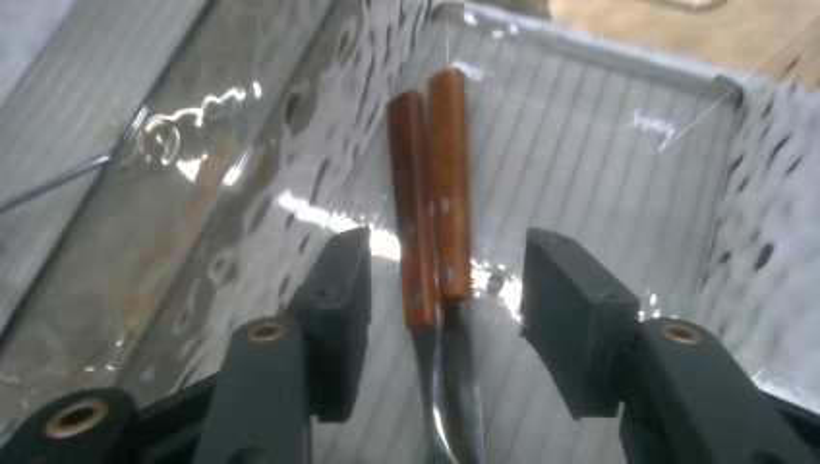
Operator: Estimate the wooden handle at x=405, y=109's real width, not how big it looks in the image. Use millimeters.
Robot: ~14 millimeters.
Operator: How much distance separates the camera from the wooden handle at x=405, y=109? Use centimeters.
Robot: ~18 centimeters.
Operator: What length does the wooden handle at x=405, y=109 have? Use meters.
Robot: ~0.10 meters.
